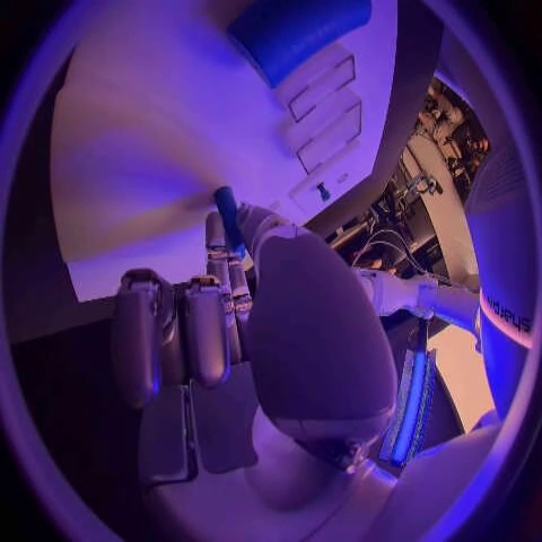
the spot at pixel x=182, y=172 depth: 9.3 centimeters.
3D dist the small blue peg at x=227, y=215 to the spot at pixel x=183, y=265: 13.7 centimeters.
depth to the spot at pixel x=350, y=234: 152.7 centimeters.
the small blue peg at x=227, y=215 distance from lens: 12.0 centimeters.
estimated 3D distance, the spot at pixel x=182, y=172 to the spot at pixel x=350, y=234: 176.4 centimeters.
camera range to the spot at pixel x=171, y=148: 7.4 centimeters.
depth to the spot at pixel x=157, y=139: 6.3 centimeters.
